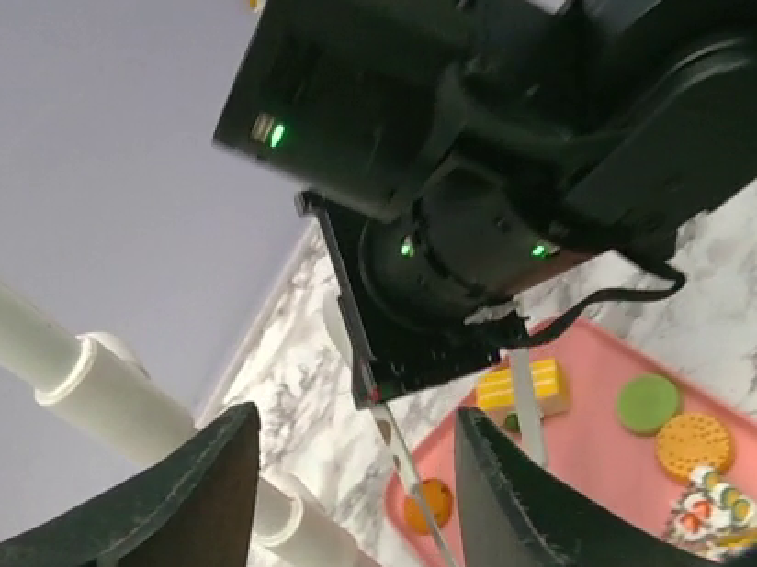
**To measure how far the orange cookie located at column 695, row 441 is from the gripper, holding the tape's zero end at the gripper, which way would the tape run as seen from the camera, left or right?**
Right.

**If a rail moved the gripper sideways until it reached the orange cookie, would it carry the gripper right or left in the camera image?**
Right.

